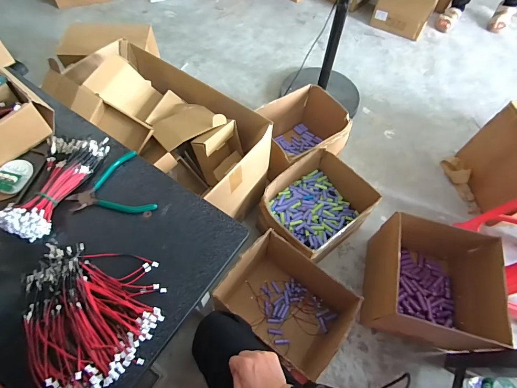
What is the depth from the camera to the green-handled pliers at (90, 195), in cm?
44.4
